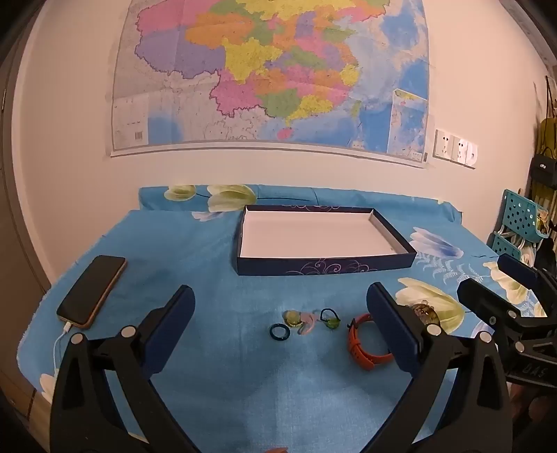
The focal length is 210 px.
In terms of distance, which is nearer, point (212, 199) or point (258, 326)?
point (258, 326)

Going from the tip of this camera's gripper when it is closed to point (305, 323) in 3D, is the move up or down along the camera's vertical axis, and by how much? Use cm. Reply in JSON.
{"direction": "down", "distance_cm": 7.8}

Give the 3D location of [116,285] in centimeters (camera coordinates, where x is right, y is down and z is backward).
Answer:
(-23.8, 8.8, -23.6)

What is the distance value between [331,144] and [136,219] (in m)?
0.501

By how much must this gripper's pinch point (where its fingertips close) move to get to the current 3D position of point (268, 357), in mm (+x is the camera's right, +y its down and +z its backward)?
(-11, 98, -55)

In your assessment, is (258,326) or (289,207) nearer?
(258,326)

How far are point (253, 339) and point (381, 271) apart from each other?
229 millimetres

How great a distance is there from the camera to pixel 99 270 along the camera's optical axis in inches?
9.61

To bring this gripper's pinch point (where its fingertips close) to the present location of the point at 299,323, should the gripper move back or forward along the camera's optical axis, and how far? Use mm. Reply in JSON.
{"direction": "forward", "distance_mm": 95}

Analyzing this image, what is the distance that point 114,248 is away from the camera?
308 mm

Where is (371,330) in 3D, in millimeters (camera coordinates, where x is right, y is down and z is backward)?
(109, 125, -217)

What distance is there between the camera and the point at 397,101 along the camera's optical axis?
0.440 m

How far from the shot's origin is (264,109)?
44.9 centimetres

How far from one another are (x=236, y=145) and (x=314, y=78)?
252 mm

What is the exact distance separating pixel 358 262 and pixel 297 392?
0.685ft

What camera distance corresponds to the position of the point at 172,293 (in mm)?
247

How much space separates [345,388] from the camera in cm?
15.2

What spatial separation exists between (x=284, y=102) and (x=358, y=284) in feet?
1.364

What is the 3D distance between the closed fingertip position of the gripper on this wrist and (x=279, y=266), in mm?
166

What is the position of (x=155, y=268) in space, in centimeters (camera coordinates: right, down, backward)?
(-19.2, 6.6, -28.5)

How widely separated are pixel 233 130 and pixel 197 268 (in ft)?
1.101

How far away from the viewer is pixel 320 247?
1.222ft

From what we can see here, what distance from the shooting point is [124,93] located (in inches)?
15.10

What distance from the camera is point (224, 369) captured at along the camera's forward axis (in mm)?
167

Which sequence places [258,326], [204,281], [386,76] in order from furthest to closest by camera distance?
1. [386,76]
2. [204,281]
3. [258,326]

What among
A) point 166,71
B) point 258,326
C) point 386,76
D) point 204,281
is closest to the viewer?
point 258,326

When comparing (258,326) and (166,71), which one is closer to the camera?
(258,326)
